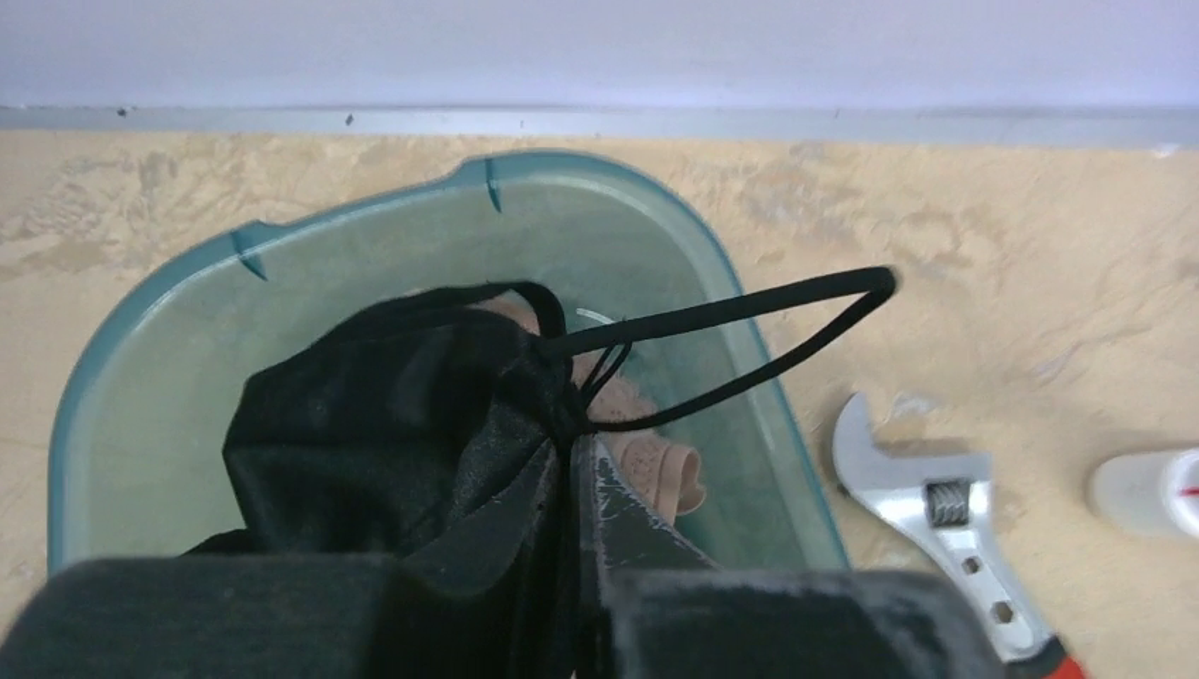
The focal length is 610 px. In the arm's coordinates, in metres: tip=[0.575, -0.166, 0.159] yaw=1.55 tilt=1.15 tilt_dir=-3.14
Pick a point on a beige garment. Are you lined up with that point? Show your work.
Beige garment: pixel (655, 460)
Going straight down, the gripper lands at: (607, 493)
Gap right in the image ~ 0.021 m
Gap up in the image ~ 0.008 m
Image right, in the arm's axes = (cos(yaw), sin(yaw)) = (cos(1.55), sin(1.55)) = (0.021, 1.000)
Image up, in the arm's axes = (-sin(yaw), cos(yaw)) = (-1.000, 0.021)
Move = gap right * image right + gap up * image up = 0.021 * (0.021, 1.000) + 0.008 * (-1.000, 0.021) = (-0.008, 0.021) m
New position = tip + move = (0.575, -0.166) + (-0.008, 0.021) = (0.567, -0.145) m
Distance to move = sqrt((-0.008)**2 + 0.021**2) = 0.022 m
Lined up (within 0.02 m)? 0.022 >= 0.02, so no
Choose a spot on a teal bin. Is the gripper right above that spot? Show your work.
Teal bin: pixel (560, 219)
Going straight down, the gripper lands at: (607, 493)
Gap right in the image ~ -0.015 m
Gap up in the image ~ 0.102 m
Image right, in the arm's axes = (cos(yaw), sin(yaw)) = (cos(1.55), sin(1.55)) = (0.021, 1.000)
Image up, in the arm's axes = (-sin(yaw), cos(yaw)) = (-1.000, 0.021)
Move = gap right * image right + gap up * image up = -0.015 * (0.021, 1.000) + 0.102 * (-1.000, 0.021) = (-0.102, -0.013) m
New position = tip + move = (0.575, -0.166) + (-0.102, -0.013) = (0.473, -0.179) m
Distance to move = sqrt((-0.102)**2 + (-0.013)**2) = 0.103 m
Lined up (within 0.02 m)? 0.103 >= 0.02, so no
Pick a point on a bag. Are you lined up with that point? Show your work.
Bag: pixel (406, 432)
Going straight down, the gripper lands at: (607, 493)
Gap right in the image ~ -0.051 m
Gap up in the image ~ 0.008 m
Image right, in the arm's axes = (cos(yaw), sin(yaw)) = (cos(1.55), sin(1.55)) = (0.021, 1.000)
Image up, in the arm's axes = (-sin(yaw), cos(yaw)) = (-1.000, 0.021)
Move = gap right * image right + gap up * image up = -0.051 * (0.021, 1.000) + 0.008 * (-1.000, 0.021) = (-0.009, -0.051) m
New position = tip + move = (0.575, -0.166) + (-0.009, -0.051) = (0.566, -0.217) m
Distance to move = sqrt((-0.009)**2 + (-0.051)**2) = 0.052 m
Lined up (within 0.02 m)? 0.052 >= 0.02, so no
